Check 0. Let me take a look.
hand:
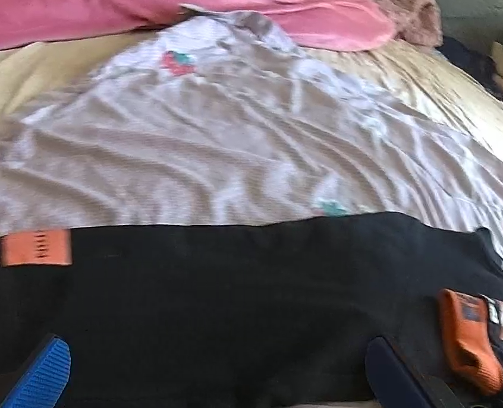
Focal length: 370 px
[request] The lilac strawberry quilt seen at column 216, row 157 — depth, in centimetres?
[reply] 32.1 cm
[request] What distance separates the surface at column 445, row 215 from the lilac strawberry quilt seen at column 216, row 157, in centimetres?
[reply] 27.0 cm
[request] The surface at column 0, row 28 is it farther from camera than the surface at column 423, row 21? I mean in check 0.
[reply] nope
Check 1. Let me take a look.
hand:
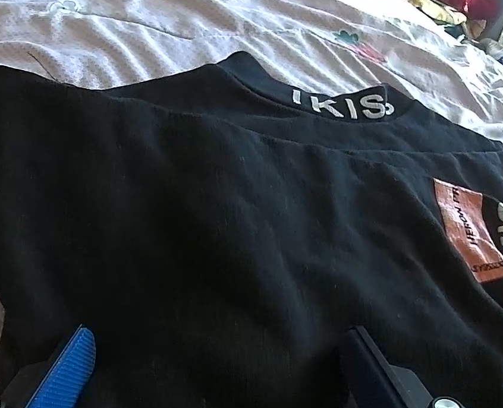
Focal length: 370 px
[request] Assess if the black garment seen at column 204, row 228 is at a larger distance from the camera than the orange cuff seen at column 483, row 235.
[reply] nope
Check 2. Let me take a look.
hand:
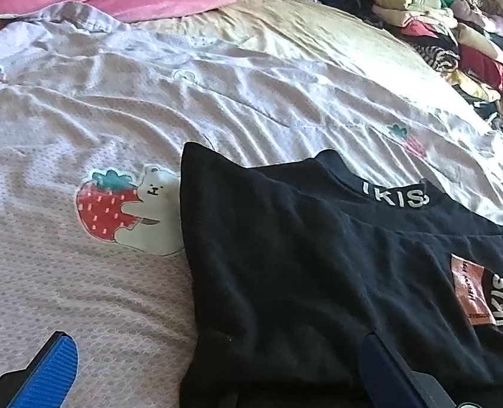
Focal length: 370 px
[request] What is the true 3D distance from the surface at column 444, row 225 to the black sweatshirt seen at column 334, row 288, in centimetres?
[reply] 20.3 cm
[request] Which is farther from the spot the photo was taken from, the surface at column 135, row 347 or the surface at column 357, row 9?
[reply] the surface at column 357, row 9
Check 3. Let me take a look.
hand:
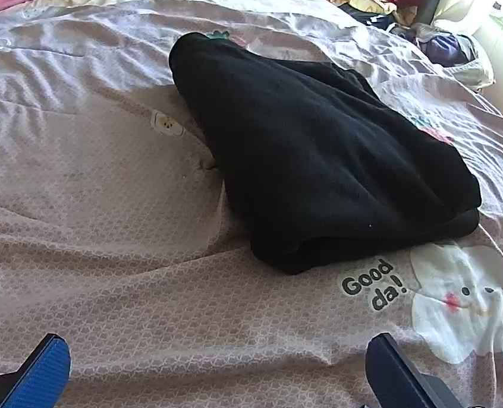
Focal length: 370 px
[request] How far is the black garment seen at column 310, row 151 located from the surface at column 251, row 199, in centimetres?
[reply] 4.4 cm
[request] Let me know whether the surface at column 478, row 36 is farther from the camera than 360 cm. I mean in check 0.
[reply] nope
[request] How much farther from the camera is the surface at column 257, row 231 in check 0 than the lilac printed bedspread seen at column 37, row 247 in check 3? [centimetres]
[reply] 8.5 cm
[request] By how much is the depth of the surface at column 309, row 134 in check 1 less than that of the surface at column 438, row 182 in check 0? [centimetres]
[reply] 22.0 cm
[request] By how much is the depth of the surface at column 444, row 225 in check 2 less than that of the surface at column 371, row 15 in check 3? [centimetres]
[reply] 126.0 cm
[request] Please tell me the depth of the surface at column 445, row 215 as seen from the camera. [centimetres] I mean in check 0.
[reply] 38.6 cm
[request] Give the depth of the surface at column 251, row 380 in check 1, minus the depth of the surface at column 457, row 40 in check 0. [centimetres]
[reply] -153.9 cm
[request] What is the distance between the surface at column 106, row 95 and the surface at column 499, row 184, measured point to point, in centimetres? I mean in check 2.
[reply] 57.0 cm
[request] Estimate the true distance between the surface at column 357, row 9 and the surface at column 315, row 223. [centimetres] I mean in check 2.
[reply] 176.6 cm
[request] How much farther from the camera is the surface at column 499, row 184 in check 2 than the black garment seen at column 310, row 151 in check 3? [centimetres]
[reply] 27.4 cm
